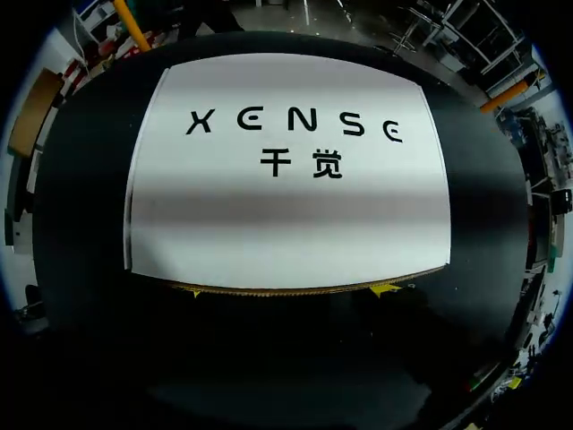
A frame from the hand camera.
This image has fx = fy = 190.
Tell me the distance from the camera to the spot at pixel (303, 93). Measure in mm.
about 89 millimeters
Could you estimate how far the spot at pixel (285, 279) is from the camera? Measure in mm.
about 73 millimeters
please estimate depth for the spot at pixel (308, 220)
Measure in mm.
about 78 millimeters
